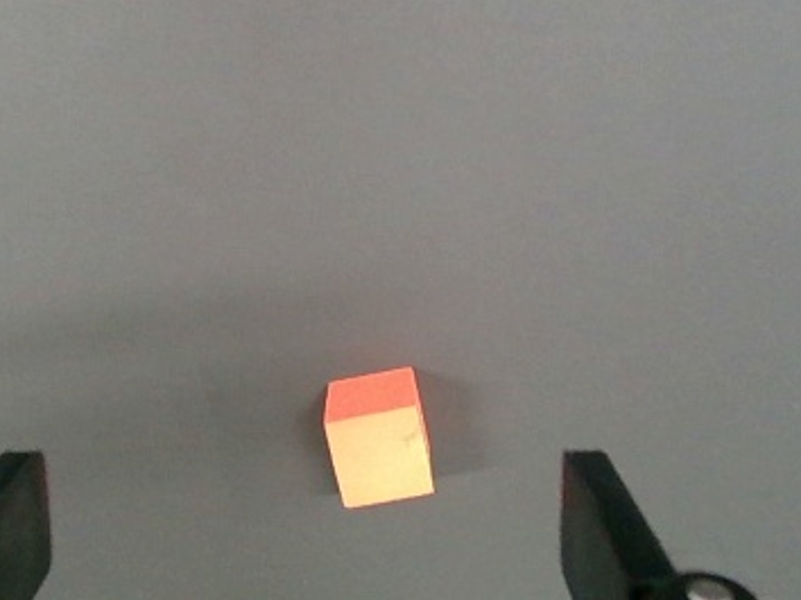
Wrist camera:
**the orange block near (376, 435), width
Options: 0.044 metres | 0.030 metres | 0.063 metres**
0.063 metres

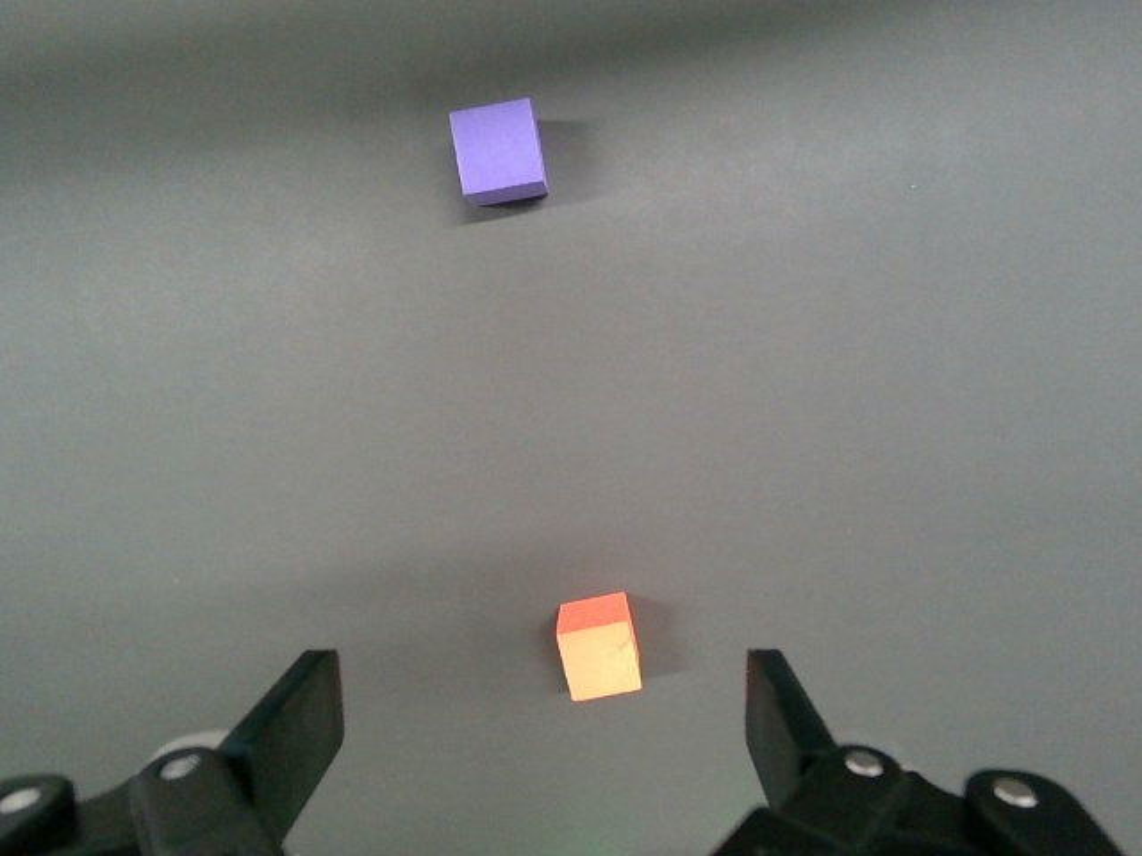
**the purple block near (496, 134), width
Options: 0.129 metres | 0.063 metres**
0.063 metres

